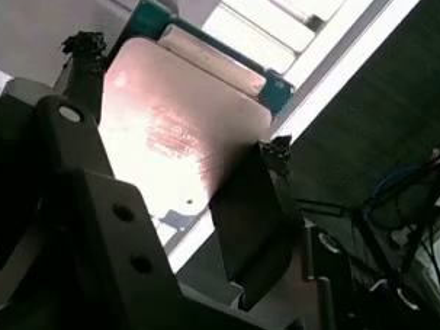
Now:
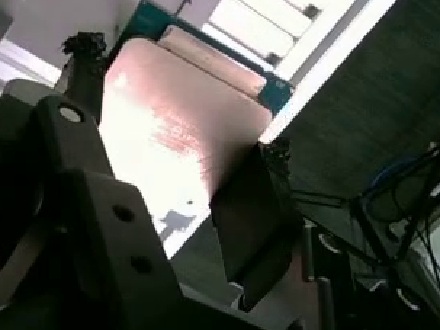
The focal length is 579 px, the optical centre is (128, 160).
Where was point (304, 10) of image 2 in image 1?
[306, 22]
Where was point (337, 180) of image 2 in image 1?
[338, 188]
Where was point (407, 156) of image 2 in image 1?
[410, 162]
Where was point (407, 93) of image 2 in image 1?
[410, 98]
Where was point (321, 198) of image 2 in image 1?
[322, 206]
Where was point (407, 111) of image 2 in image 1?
[410, 116]
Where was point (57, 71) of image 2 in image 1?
hidden
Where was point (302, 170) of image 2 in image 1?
[303, 177]
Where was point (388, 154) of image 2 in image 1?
[390, 161]
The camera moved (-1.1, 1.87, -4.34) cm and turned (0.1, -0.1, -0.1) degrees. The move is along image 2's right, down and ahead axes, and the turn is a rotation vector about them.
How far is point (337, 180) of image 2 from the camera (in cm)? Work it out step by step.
In image 1: (338, 188)
Lens distortion: small
Corrected for the turn = (338, 188) rotated by (-0.1, 0.1, 0.1) degrees = (339, 189)
Shift in y = 189 − 180 = 9 px, too small to triangulate
Depth by eye ≈ 144.8 cm
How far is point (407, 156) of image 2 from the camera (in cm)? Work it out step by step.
In image 1: (410, 162)
Lens distortion: small
Corrected for the turn = (410, 162) rotated by (-0.1, 0.1, 0.1) degrees = (411, 164)
Shift in y = 164 − 156 = 8 px, too small to triangulate
Depth by eye ≈ 140.9 cm
